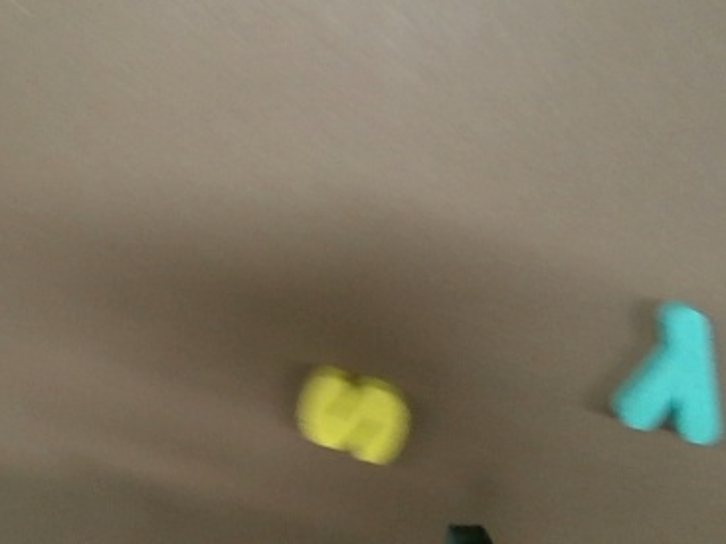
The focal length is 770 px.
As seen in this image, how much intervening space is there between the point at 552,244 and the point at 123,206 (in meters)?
0.107

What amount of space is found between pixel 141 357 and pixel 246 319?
2.9 cm

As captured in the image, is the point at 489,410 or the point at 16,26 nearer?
the point at 16,26

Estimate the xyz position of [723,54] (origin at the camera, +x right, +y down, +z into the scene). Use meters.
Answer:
(0.083, -0.051, 0.187)

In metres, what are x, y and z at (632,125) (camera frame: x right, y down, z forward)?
(0.063, -0.035, 0.190)

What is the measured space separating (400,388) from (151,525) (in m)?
0.077

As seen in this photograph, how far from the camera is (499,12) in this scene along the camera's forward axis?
18.3 cm

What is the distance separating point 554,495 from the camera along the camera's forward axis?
206 millimetres

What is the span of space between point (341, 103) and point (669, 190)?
8.1cm

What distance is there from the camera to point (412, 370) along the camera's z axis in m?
0.199

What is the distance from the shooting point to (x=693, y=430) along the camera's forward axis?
19.8cm

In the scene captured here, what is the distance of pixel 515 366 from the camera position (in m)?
0.200

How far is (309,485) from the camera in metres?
0.203

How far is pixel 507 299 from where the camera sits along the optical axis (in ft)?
0.644

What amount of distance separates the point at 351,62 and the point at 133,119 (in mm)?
55

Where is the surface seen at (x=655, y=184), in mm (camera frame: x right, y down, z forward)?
(69, -21, 192)

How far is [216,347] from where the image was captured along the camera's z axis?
0.195 m

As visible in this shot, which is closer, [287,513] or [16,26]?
[16,26]

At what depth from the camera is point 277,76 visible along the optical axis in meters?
0.184

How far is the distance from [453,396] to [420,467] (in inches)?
0.83
